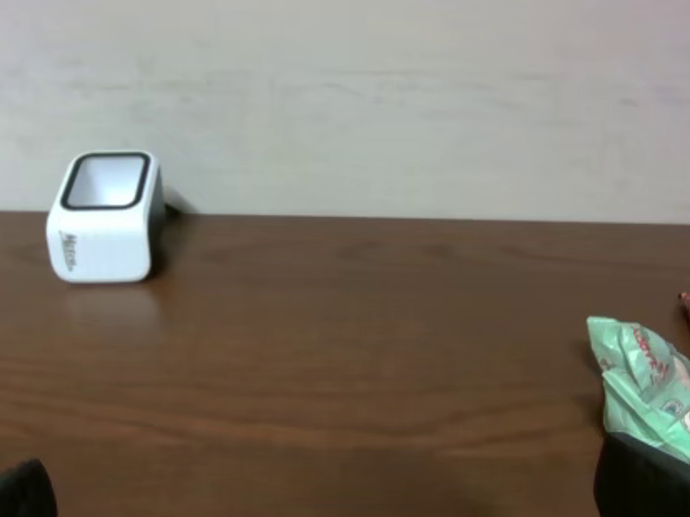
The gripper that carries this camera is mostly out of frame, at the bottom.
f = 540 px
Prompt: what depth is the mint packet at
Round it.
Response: 29 centimeters

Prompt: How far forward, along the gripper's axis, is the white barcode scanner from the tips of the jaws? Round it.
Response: 37 centimeters

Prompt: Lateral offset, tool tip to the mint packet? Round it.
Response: right: 19 centimeters

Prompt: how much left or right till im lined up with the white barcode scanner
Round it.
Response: left: 17 centimeters

